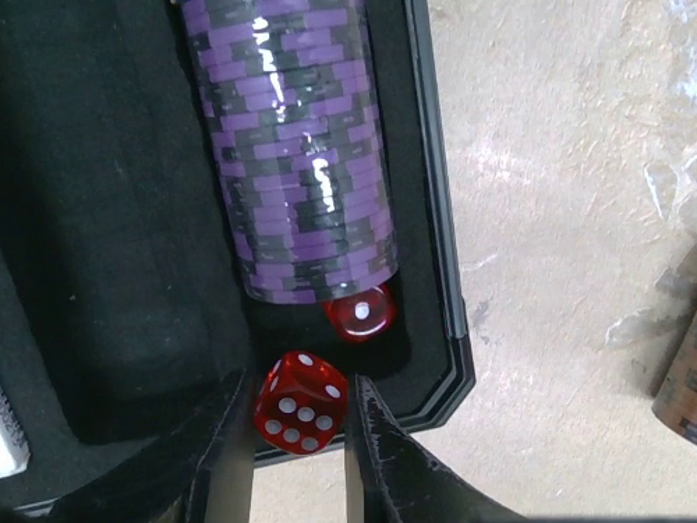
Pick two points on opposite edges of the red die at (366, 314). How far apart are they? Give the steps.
Real size ≈ 1.7 cm
Edge pixels: (334, 325), (395, 306)
Size in pixels = √((395 - 334)² + (325 - 306)²) = 64 px
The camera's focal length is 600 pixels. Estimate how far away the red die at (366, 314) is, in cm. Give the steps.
Distance from the camera = focal length · real size / size in pixels = 600 · 1.7 / 64 = 15.9 cm
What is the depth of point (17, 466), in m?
0.152
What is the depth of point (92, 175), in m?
0.157
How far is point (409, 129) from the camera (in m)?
0.144
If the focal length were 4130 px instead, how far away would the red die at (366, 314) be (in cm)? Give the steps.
Distance from the camera = focal length · real size / size in pixels = 4130 · 1.7 / 64 = 109.7 cm
